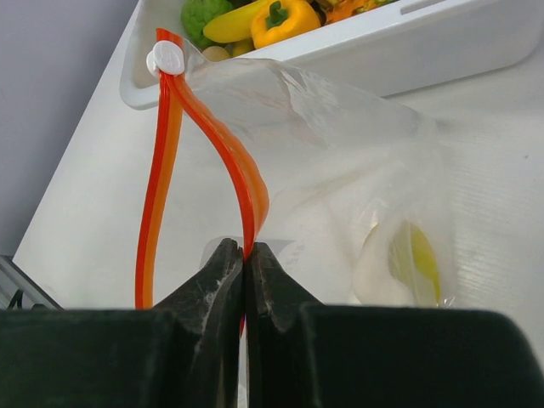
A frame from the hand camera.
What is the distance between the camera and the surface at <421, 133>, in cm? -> That's 37.7 centimeters.
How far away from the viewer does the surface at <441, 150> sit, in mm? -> It's 368 millimeters away.
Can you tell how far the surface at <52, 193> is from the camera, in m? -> That's 0.662 meters.
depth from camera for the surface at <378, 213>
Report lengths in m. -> The surface at <378, 213> sits about 0.366 meters away.
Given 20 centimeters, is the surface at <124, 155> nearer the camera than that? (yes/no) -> no
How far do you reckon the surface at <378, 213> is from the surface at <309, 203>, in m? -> approx 0.069 meters
